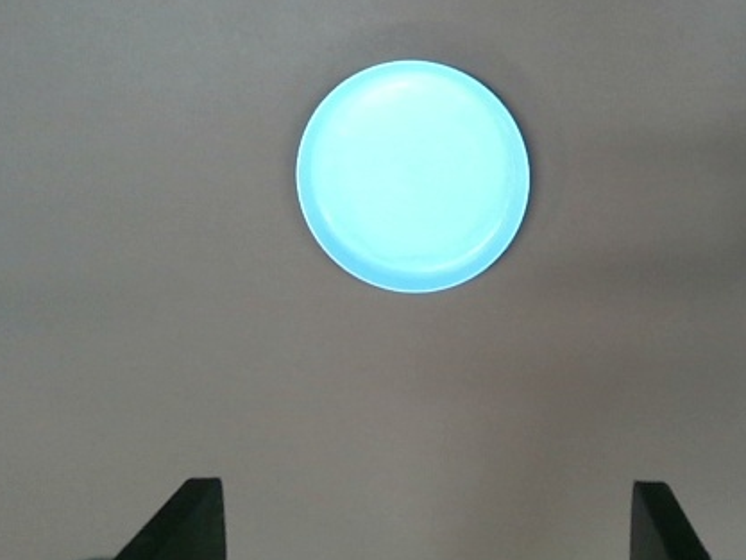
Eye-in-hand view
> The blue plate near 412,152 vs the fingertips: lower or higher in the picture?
higher
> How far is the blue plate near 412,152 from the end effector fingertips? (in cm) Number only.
42.5
